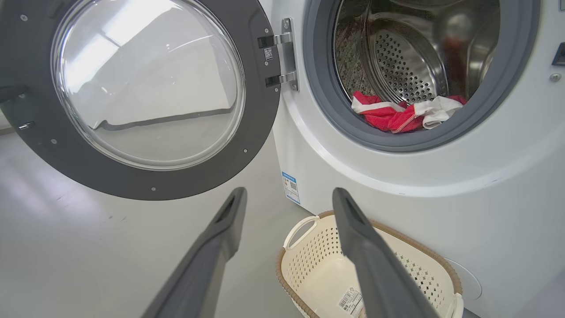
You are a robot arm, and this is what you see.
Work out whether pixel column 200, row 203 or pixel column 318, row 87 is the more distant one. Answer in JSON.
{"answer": "pixel column 200, row 203"}
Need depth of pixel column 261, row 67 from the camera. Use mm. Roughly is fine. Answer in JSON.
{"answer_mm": 440}
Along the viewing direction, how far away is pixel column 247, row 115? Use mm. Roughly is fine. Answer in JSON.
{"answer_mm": 466}
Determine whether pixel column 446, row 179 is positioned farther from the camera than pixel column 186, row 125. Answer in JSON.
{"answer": false}
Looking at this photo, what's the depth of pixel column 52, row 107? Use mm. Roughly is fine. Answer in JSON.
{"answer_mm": 311}
